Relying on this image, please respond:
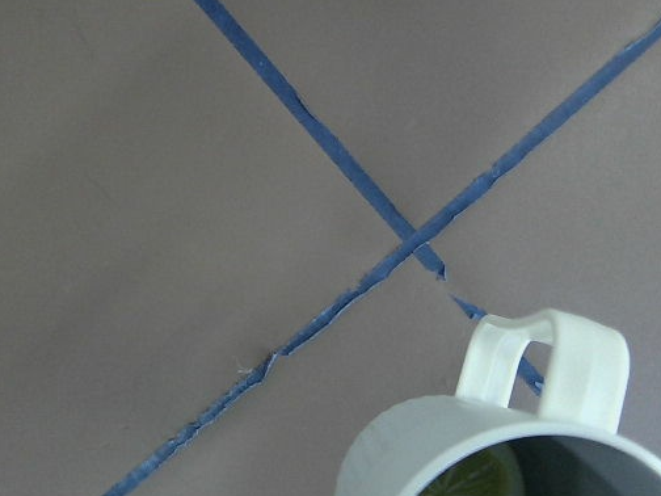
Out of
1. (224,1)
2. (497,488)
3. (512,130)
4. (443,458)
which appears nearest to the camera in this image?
(443,458)

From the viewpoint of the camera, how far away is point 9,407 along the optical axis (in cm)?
35.4

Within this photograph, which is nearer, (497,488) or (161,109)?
(497,488)

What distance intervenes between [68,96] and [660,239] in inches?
13.78

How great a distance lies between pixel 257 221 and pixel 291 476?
0.525 feet

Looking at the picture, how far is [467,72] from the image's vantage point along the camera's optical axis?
0.343 meters

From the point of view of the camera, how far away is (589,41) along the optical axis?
0.345 metres

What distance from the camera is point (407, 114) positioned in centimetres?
34.4

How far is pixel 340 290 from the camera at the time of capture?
14.13 inches

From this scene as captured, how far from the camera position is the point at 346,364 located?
367 mm

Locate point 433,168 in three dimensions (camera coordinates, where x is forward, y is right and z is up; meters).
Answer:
(0.351, 0.059, 0.045)

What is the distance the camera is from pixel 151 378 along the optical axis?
1.176 feet

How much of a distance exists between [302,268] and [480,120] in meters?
0.132

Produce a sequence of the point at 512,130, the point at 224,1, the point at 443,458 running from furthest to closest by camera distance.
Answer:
the point at 512,130 → the point at 224,1 → the point at 443,458

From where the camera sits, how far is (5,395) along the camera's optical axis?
353 millimetres

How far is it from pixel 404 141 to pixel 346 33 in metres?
0.067

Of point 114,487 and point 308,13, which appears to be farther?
point 114,487

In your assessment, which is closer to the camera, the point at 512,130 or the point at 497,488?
the point at 497,488

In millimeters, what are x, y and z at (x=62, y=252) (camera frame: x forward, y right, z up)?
(342, -152, -3)

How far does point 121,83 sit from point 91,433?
206 mm

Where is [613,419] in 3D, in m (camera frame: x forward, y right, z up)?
(0.198, 0.090, -0.055)

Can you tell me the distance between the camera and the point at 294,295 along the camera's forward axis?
1.172ft
